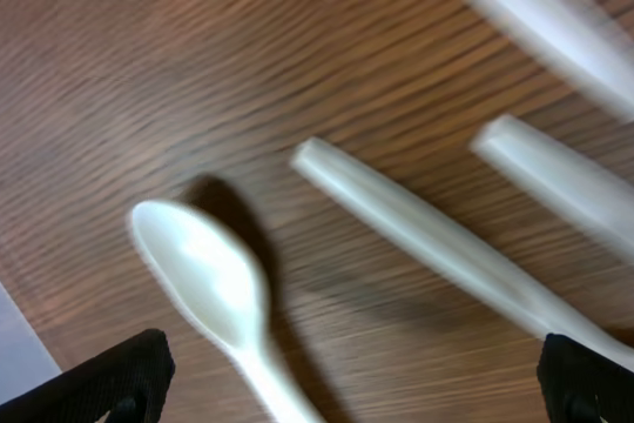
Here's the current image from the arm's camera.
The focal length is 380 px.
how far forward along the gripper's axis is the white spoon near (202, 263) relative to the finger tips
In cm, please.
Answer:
approx. 2.3cm
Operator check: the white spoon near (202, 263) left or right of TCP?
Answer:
left
